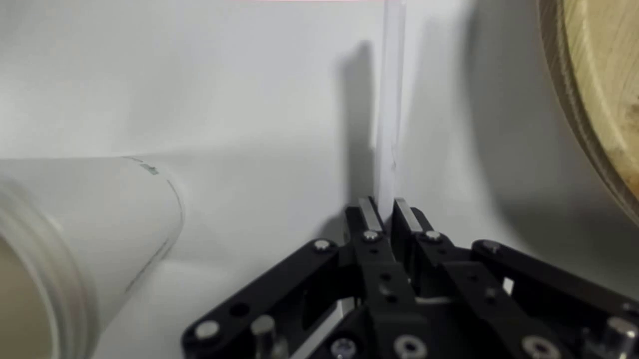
1. Find the depth of the thin white strip seen at column 390, row 99. Give it in millimetres. No need to be exact. Leave out the unit.
172
2. Find the depth of the point at column 193, row 291. Give it in millimetres. No need to be exact. Leave out the unit.
205
3. Find the depth of the point at column 116, row 108. Give it in millimetres. No need to be exact. Leave out the unit.
184
4. Find the depth of the point at column 578, row 71. Give it in millimetres. No need to be exact. Leave out the unit.
140
